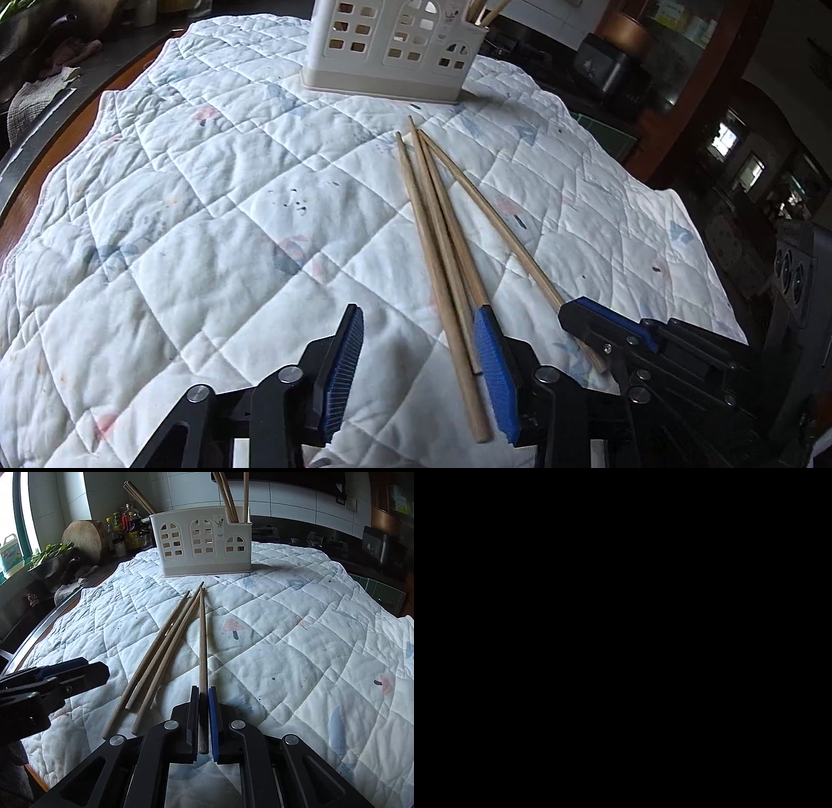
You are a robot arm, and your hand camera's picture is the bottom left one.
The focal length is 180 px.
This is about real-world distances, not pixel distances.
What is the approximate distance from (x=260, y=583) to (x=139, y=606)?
0.214 meters

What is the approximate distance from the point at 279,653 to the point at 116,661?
7.06 inches

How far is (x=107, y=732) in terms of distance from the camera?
11.3cm

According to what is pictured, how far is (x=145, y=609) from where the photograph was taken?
257mm

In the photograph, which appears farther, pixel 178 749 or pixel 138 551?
pixel 138 551

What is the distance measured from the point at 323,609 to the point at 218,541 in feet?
0.722

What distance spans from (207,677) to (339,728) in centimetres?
12.8

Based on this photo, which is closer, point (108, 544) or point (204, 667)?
point (204, 667)

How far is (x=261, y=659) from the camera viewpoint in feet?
0.541

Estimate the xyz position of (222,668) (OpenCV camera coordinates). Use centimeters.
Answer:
(1.4, 2.7, 16.1)

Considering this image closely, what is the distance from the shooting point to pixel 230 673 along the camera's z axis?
15.6cm

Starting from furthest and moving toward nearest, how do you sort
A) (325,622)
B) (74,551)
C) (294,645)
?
(74,551)
(325,622)
(294,645)

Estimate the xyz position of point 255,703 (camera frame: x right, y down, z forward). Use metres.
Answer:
(0.040, 0.051, 0.132)

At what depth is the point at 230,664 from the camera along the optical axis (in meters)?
0.164

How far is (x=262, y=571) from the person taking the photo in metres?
0.337

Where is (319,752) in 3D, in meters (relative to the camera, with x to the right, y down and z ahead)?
(0.086, 0.083, 0.090)

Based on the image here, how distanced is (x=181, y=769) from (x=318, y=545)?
37.40 inches

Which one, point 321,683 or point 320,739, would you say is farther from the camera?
point 321,683

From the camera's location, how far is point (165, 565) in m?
0.334

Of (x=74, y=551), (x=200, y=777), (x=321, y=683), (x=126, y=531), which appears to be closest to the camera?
(x=200, y=777)

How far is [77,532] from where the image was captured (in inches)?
21.93

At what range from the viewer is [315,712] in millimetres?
116

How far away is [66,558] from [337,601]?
38.35 inches
